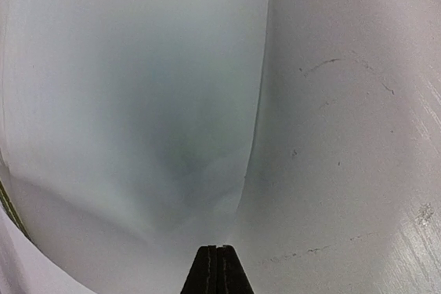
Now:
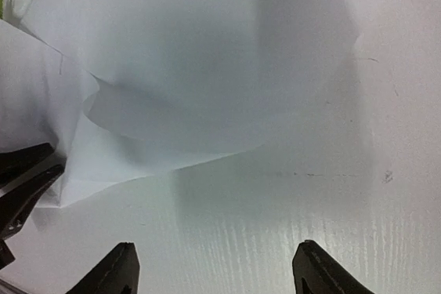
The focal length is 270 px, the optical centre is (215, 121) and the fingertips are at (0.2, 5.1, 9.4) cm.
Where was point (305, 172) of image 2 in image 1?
[307, 248]
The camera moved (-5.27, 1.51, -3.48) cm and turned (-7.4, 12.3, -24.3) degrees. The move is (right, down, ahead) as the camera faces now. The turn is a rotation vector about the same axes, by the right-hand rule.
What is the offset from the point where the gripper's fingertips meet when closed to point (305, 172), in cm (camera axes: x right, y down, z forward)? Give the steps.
Match in image 1: (307, 248)
Lens distortion: significant, but it mostly cancels in the depth
Corrected for the turn = (307, 248) rotated by (7.4, -12.3, 24.3) degrees = (197, 218)
Parallax in x = 197 - 305 = -108 px
Pixels from centre = 197 - 215 = -18 px
Depth = (focal length × move right - pixels from centre × move ahead) / parallax = (270 × (-5.27) - (-18) × (-3.48)) / (-108) = (-1422.9 - 62.64) / (-108) = -1485.54 / (-108) = 13.8 cm
Right of the camera ≈ 4.8 cm
Down from the camera ≈ 2.7 cm
From the fingertips = (right, down, depth) - fingertips = (4.8, 2.7, 13.8) - (0.2, 5.1, 9.4) = (4.6, -2.4, 4.4) cm
Between the fingers? no
